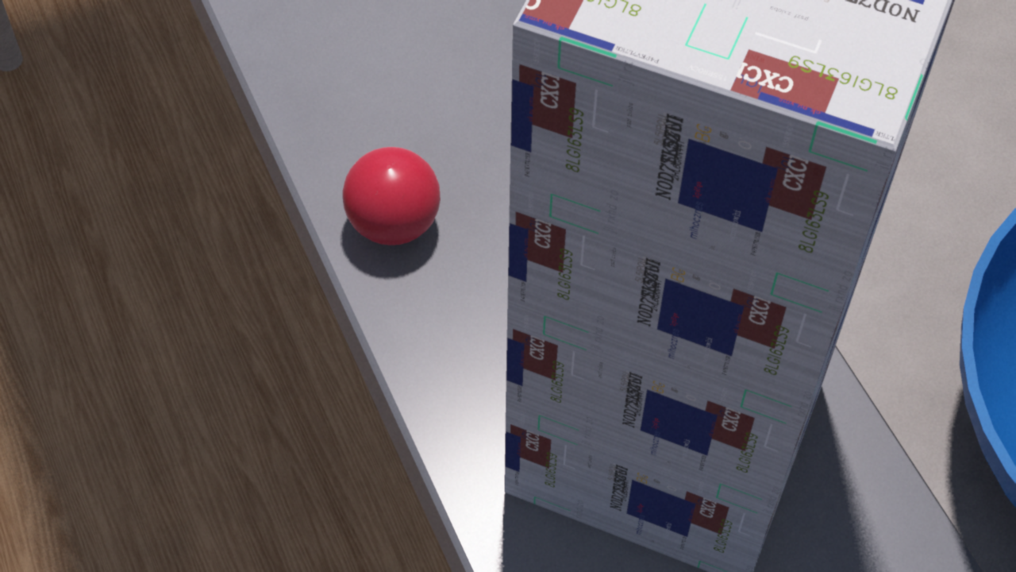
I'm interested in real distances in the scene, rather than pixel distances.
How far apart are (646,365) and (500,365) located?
12.2 cm

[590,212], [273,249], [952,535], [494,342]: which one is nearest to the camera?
[590,212]

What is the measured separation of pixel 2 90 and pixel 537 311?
139.2 centimetres

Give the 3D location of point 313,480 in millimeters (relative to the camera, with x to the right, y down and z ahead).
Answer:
(-167, 167, 1467)

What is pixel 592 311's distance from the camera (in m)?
0.399

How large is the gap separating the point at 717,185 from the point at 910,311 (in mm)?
216

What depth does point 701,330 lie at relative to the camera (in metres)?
0.387

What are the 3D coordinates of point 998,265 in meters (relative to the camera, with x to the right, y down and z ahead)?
(0.145, -0.006, 0.503)

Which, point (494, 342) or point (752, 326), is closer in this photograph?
point (752, 326)

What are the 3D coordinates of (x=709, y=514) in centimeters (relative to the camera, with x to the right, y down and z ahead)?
(5.4, 6.2, 46.0)

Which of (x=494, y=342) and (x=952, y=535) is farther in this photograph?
(x=494, y=342)

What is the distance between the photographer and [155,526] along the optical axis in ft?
4.734

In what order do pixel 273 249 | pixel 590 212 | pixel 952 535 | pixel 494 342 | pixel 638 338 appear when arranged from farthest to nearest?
pixel 273 249, pixel 494 342, pixel 952 535, pixel 638 338, pixel 590 212

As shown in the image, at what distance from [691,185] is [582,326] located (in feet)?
0.236

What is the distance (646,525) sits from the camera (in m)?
0.481

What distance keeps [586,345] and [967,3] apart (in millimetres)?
266

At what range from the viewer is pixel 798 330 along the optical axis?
37.0cm

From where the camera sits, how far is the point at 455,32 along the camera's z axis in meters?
0.597

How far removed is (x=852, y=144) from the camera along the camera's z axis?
1.030ft

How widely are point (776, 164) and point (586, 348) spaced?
0.100 meters

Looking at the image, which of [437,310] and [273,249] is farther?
[273,249]

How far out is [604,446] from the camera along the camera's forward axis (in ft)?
1.483

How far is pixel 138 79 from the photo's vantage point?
1.699 metres
